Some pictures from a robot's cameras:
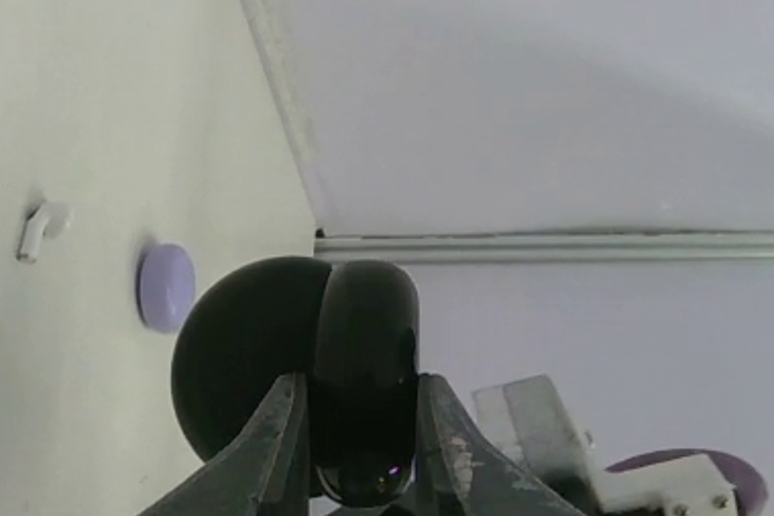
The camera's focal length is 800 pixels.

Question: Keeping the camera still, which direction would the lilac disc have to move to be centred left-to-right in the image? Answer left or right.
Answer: Right

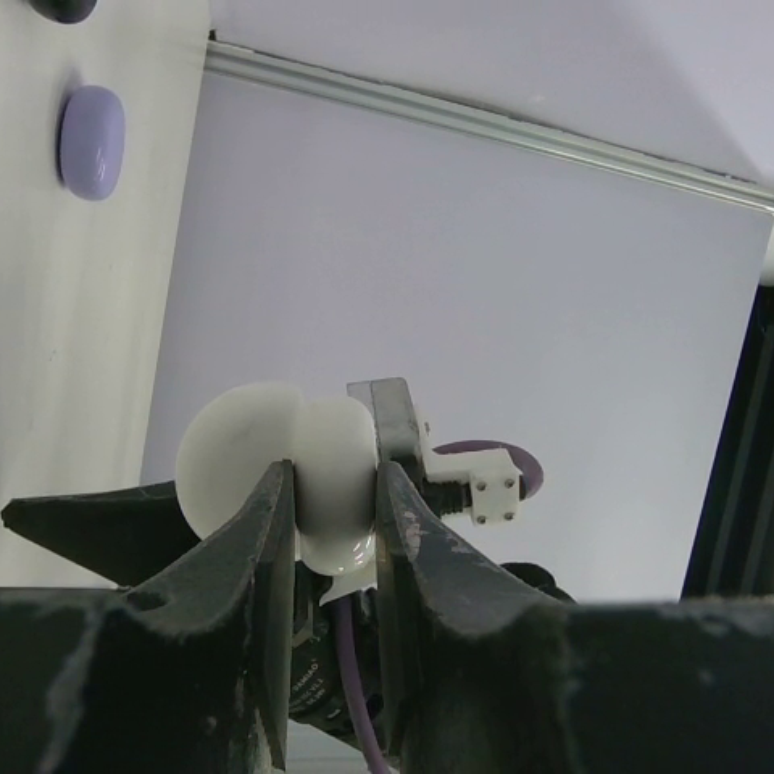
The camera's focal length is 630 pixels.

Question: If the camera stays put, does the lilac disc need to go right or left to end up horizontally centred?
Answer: Right

